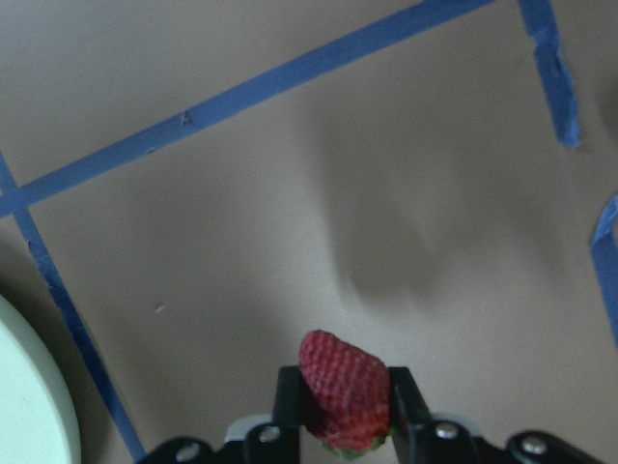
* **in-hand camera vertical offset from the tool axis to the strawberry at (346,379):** Up 1.4 centimetres
